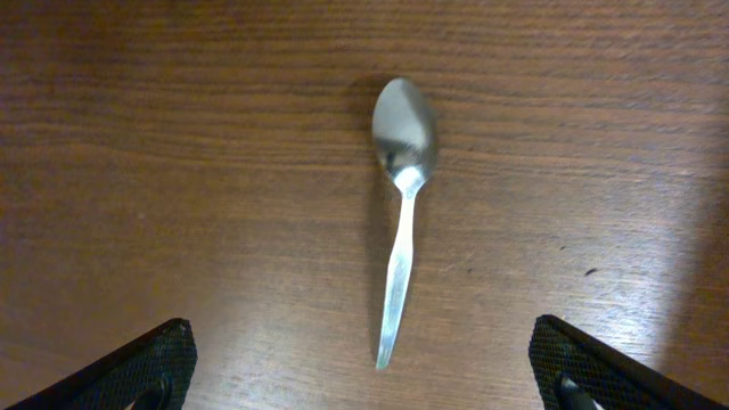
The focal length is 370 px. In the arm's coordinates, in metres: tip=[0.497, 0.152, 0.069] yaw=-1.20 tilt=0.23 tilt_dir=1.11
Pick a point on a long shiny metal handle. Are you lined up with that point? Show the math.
Long shiny metal handle: pixel (401, 256)
Where the gripper would land: (389, 235)
Gap right in the image ≈ 0.006 m
Gap up in the image ≈ -0.006 m
Image right, in the arm's axes = (cos(yaw), sin(yaw)) = (cos(-1.20), sin(-1.20)) = (0.362, -0.932)
Image up, in the arm's axes = (-sin(yaw), cos(yaw)) = (0.932, 0.362)
Move = gap right × image right + gap up × image up = 0.006 × (0.362, -0.932) + (-0.006) × (0.932, 0.362) = (-0.003, -0.008) m
Goal = tip + move = (0.497, 0.152) + (-0.003, -0.008) = (0.494, 0.144) m
Distance to move = √((-0.003)² + (-0.008)²) = 0.009 m
Lined up (within 0.02 m)? 0.009 < 0.02, so yes
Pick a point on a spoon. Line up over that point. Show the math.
Spoon: pixel (403, 119)
Where the gripper would land: (389, 235)
Gap right in the image ≈ 0.005 m
Gap up in the image ≈ 0.051 m
Image right, in the arm's axes = (cos(yaw), sin(yaw)) = (cos(-1.20), sin(-1.20)) = (0.362, -0.932)
Image up, in the arm's axes = (-sin(yaw), cos(yaw)) = (0.932, 0.362)
Move = gap right × image right + gap up × image up = 0.005 × (0.362, -0.932) + 0.051 × (0.932, 0.362) = (0.049, 0.014) m
Goal = tip + move = (0.497, 0.152) + (0.049, 0.014) = (0.546, 0.166) m
Distance to move = √(0.049² + 0.014²) = 0.051 m
Lined up before the move (within 0.02 m)? 0.051 ≥ 0.02, so no
